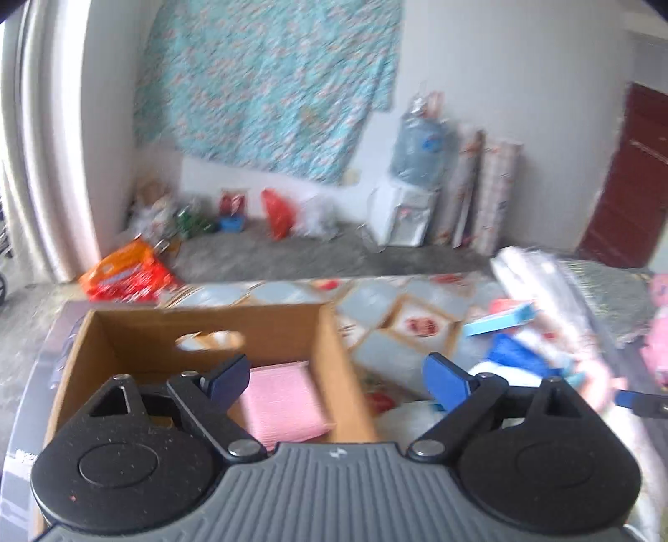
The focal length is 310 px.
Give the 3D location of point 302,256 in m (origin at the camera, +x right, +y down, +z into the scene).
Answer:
(-0.178, -0.146, 1.563)

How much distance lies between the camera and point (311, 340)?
0.378 metres

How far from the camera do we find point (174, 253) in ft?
4.942

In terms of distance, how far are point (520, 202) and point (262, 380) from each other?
2.287 metres

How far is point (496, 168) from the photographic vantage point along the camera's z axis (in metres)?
1.586

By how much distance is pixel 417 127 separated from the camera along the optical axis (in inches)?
55.20

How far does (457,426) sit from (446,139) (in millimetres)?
1804

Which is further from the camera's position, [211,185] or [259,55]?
[211,185]

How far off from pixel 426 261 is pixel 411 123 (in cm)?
76.2

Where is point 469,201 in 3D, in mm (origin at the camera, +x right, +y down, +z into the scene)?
(824, -524, 1765)

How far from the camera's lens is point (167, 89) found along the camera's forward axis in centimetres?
131.7

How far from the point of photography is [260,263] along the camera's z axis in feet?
5.051

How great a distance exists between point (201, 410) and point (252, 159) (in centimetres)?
182.1

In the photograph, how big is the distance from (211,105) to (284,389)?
66.89 inches

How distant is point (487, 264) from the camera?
1.786 metres

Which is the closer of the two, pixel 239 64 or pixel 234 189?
pixel 239 64

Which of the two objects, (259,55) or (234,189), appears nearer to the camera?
(259,55)

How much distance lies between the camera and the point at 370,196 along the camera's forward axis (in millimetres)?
1888

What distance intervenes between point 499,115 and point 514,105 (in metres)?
0.148

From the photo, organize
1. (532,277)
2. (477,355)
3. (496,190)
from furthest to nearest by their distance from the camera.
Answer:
(496,190)
(532,277)
(477,355)

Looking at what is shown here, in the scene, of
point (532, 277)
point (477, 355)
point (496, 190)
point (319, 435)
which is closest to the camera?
point (319, 435)

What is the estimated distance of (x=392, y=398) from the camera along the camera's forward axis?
15.88 inches

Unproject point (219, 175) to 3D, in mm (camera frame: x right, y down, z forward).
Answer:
(-701, -658, 1685)
